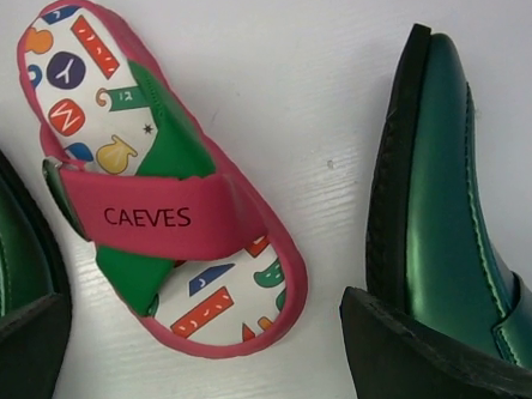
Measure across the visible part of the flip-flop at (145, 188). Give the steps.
Physical span ~ 24.6 cm
Edges: (25, 34), (267, 345)
Apparent span = sqrt((267 - 25)**2 + (345 - 34)**2) = 394 px
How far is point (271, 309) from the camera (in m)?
0.271
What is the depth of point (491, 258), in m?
0.209
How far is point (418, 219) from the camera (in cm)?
20.4
